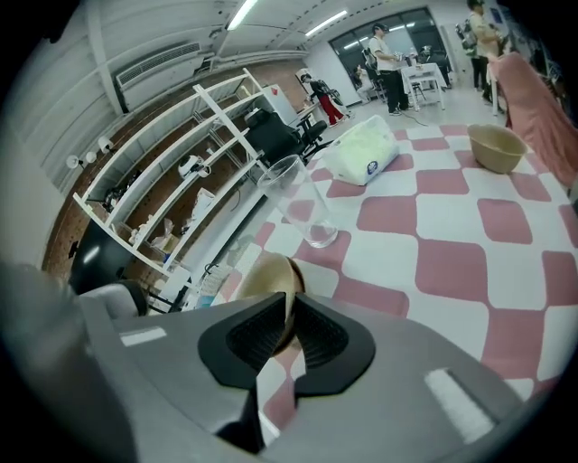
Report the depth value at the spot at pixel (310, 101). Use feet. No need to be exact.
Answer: approx. 11 ft
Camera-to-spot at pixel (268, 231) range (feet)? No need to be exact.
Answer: approx. 1 ft
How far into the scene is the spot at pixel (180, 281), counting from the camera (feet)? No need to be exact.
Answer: approx. 6 ft
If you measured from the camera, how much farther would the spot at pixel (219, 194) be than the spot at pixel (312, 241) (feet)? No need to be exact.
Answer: approx. 5 ft
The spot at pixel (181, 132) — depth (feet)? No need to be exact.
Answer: approx. 5 ft
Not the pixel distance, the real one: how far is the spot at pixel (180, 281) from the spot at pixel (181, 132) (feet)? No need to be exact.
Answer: approx. 8 ft
